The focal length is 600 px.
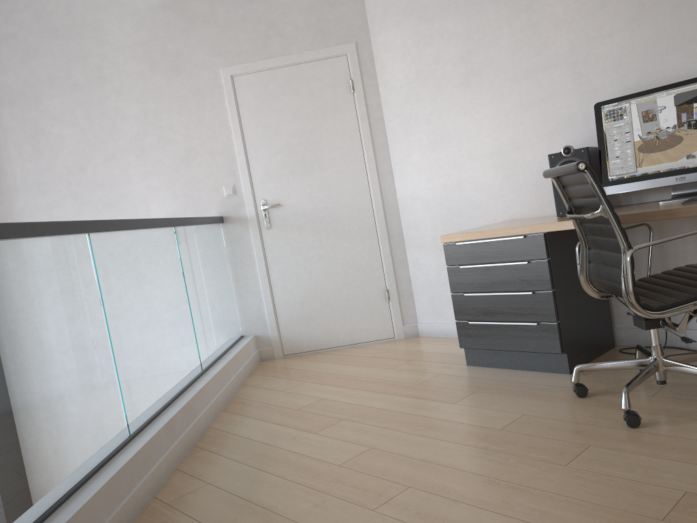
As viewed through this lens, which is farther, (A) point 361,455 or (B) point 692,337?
(B) point 692,337

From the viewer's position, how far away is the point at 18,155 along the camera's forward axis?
443 centimetres

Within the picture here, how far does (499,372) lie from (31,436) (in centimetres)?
220

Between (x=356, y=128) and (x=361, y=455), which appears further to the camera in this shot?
(x=356, y=128)

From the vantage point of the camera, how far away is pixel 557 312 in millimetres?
2899

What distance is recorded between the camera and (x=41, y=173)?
4435 mm

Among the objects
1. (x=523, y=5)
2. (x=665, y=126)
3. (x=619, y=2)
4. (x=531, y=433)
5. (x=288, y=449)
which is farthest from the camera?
(x=523, y=5)

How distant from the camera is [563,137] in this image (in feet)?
10.9

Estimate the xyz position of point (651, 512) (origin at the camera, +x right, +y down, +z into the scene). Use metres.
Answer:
(0.83, 0.69, 1.65)

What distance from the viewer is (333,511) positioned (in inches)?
77.8

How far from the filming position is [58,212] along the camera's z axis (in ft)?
14.6

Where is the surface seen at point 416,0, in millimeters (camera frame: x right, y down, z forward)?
(437, -1683, 3891)

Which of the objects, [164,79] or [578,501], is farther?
[164,79]

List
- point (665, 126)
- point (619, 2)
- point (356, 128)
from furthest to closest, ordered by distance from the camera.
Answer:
point (356, 128) → point (619, 2) → point (665, 126)

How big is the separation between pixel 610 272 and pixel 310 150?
2.49 metres

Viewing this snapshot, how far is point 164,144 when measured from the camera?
4.37 m

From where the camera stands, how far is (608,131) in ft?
9.75

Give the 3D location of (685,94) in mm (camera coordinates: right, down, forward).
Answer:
(1525, -756, 2730)

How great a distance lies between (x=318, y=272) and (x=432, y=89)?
1495 mm

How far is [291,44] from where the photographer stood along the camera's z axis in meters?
4.27

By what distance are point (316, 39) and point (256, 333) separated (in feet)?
7.05

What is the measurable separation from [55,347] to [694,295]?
88.3 inches

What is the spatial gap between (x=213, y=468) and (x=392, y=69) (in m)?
2.85
